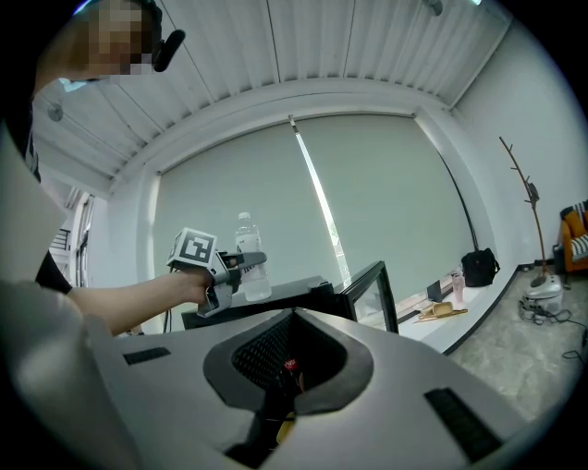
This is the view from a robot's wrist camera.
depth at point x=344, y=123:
1.215 m
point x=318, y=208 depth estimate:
1.063 m
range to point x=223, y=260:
0.246 m
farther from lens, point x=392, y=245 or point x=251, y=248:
Point x=392, y=245
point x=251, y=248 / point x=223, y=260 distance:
0.087 m
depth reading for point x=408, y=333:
0.695 m
